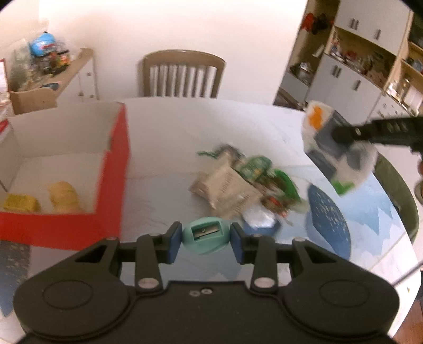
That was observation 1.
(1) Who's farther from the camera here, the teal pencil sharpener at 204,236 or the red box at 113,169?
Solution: the red box
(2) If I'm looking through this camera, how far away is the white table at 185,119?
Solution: 0.450 metres
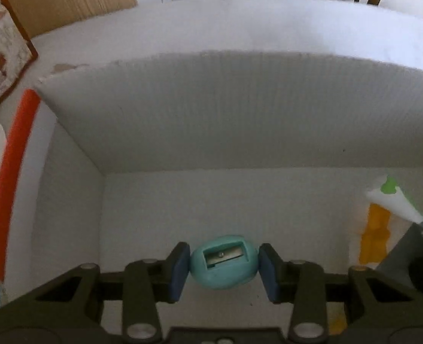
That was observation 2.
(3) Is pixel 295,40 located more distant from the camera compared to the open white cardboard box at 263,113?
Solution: yes
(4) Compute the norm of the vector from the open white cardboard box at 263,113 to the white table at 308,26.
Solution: 0.197 metres
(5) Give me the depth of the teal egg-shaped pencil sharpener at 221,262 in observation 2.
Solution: 0.125 metres
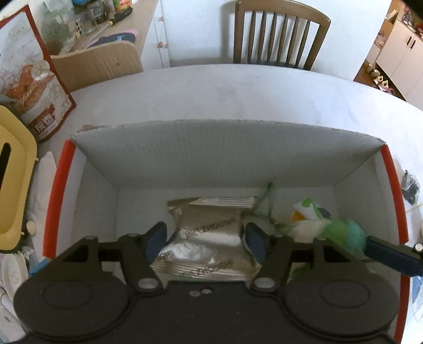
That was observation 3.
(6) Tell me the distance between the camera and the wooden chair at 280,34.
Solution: 0.673 metres
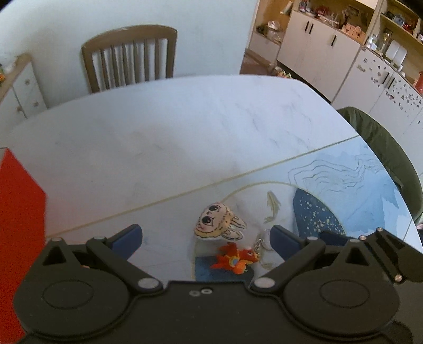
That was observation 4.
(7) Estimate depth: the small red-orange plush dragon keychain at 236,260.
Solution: 0.200 metres
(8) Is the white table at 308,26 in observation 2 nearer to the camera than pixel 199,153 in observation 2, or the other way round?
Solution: pixel 199,153 in observation 2
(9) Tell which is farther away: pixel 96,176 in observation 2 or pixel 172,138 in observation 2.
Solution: pixel 96,176 in observation 2
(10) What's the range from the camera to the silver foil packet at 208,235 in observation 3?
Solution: 0.151 metres
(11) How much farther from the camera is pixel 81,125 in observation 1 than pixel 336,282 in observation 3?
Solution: 0.221 metres
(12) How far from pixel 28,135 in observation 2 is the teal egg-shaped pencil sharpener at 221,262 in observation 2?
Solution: 0.108 metres
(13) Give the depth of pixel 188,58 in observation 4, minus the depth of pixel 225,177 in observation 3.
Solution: 0.772 metres
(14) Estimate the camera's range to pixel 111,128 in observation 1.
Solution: 0.289 metres
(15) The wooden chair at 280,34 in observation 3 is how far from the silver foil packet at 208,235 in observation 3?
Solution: 0.941 metres
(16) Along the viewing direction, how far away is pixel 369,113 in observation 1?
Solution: 1.477 metres
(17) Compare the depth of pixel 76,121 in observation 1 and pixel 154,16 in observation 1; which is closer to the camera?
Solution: pixel 76,121 in observation 1
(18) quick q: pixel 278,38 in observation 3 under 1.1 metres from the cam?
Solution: yes
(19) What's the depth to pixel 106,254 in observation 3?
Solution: 0.080 metres
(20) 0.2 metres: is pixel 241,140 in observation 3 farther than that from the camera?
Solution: no
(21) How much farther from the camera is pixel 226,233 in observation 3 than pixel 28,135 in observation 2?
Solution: 0.042 metres
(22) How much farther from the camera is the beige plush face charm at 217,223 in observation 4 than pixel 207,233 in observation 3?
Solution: 0.052 metres
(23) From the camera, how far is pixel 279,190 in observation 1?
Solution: 0.308 metres
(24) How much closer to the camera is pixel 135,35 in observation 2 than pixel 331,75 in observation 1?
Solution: 1.638 metres
